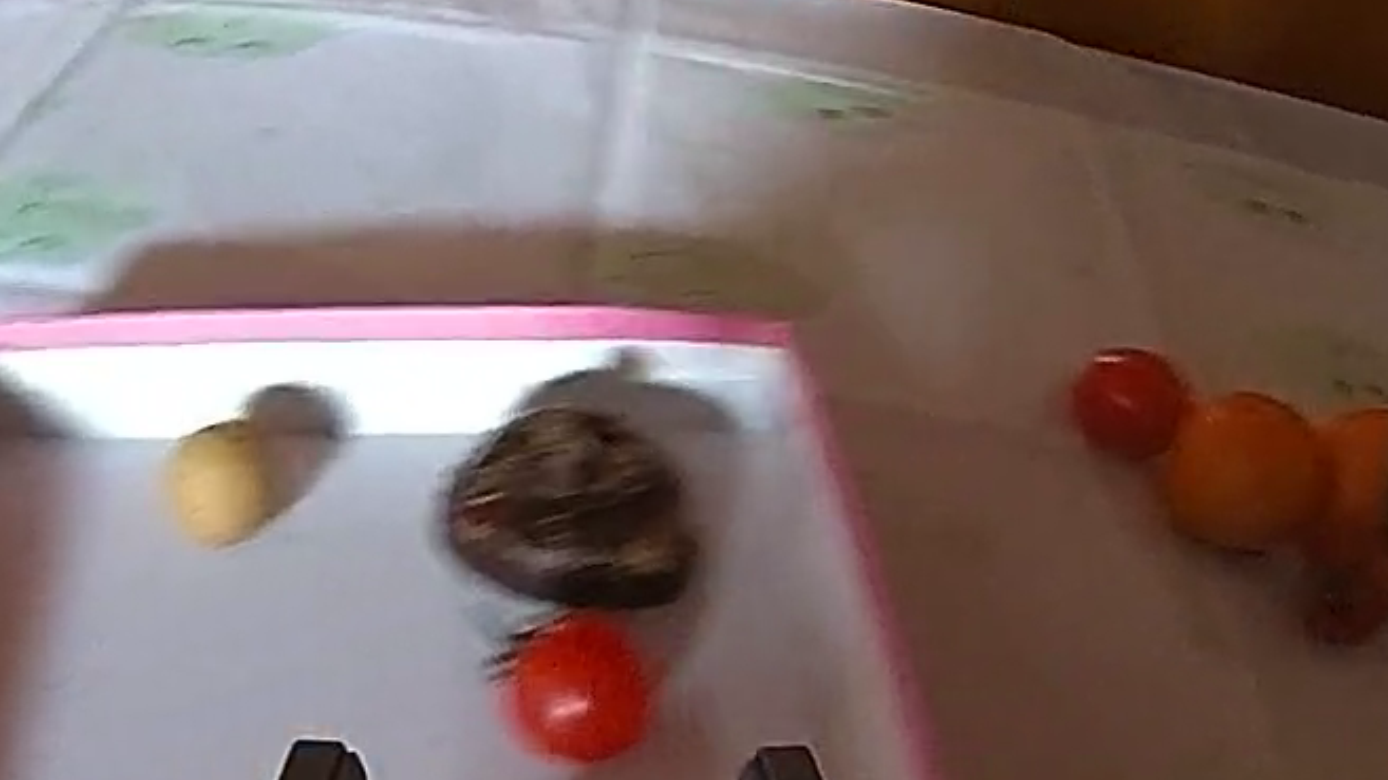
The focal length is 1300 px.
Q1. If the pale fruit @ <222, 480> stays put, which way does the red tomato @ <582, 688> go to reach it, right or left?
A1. left

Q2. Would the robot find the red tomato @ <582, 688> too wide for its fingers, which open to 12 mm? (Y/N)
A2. Y.

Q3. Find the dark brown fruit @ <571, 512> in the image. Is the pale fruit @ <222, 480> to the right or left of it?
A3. left

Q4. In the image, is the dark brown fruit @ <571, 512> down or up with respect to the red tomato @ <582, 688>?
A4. up

